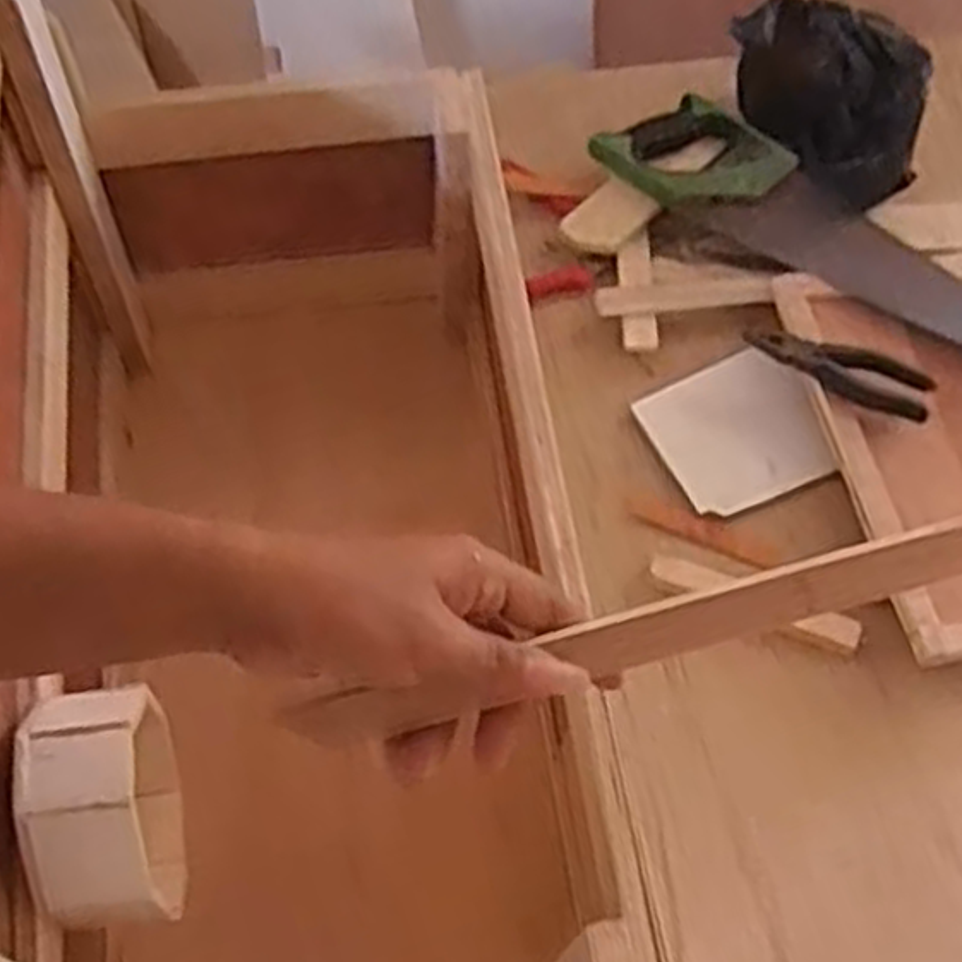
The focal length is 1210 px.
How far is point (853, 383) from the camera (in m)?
0.927
